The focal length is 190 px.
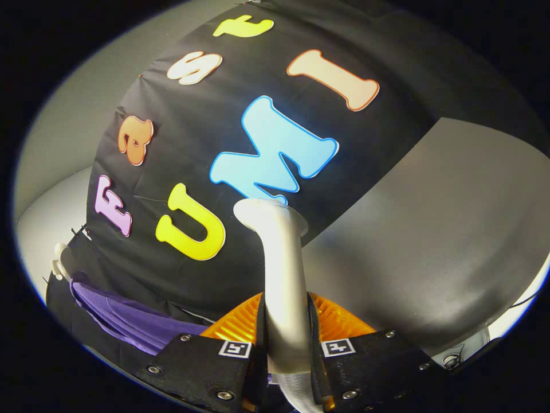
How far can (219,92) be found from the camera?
0.491 metres

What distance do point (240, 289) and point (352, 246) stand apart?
662 mm

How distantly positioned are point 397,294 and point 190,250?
75.9 cm

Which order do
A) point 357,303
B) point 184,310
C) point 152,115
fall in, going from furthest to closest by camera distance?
point 184,310, point 152,115, point 357,303

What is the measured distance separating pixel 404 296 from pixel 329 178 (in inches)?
17.77

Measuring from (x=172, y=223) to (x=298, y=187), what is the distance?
20.81 inches

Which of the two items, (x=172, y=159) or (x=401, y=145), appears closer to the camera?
(x=401, y=145)

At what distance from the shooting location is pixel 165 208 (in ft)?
2.196

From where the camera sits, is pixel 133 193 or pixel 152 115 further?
pixel 133 193

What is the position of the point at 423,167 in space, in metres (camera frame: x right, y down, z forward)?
(0.246, -0.080, 0.236)

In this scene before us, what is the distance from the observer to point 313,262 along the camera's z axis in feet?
1.118

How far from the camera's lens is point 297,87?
45.4cm

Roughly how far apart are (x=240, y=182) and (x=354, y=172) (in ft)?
1.179

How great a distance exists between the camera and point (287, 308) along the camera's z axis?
10.5cm

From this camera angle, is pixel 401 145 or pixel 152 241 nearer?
pixel 401 145

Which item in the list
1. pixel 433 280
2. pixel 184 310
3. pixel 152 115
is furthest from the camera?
pixel 184 310

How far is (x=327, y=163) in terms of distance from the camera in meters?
0.530

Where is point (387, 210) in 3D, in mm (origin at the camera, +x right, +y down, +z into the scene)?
(179, 6, 262)

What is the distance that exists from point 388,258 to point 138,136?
3.018 feet

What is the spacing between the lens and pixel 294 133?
1.684ft

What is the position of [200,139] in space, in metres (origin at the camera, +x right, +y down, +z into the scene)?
(-0.253, -0.260, 0.560)

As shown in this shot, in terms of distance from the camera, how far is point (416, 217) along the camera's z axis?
0.668 ft

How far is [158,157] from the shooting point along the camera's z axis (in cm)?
60.2
